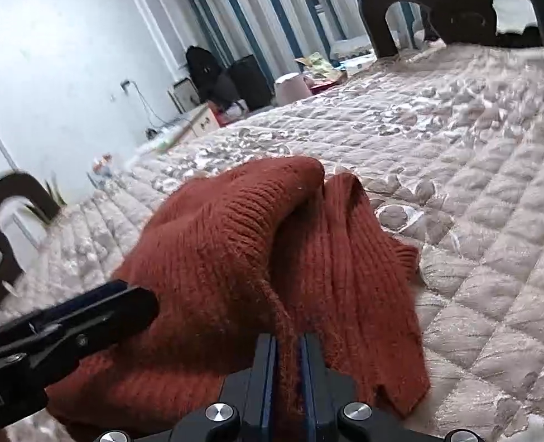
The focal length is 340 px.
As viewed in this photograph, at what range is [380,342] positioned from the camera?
12.6 cm

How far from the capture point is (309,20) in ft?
11.720

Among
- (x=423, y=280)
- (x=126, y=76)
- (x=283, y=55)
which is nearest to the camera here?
(x=423, y=280)

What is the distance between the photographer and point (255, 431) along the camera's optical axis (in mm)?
68

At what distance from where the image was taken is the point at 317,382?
0.084 m

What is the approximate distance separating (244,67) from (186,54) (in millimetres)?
676

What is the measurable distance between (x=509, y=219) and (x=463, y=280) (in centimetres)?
5.9

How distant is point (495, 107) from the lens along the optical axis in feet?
0.944

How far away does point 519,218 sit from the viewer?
0.171 metres

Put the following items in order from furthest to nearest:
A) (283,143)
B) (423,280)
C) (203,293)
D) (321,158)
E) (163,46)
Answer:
(163,46) → (283,143) → (321,158) → (423,280) → (203,293)

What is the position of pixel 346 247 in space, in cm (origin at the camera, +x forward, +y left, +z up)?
(15.6, -3.4, -1.2)

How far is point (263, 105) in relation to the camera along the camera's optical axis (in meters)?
3.832

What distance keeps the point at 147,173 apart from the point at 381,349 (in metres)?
0.557

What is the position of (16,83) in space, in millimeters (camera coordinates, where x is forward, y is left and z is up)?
(1467, 1479, 841)

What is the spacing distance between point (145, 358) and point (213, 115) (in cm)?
317.2

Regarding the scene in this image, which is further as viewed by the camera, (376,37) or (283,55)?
(283,55)

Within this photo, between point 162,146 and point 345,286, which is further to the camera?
point 162,146

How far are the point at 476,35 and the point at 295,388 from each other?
67.1 cm

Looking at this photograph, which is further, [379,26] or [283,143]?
[379,26]

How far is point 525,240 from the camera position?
15.6 centimetres

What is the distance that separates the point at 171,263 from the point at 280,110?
0.437 meters

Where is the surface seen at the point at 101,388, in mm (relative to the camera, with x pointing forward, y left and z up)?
(119, 73, -68)

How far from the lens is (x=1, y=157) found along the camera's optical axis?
1.344 metres
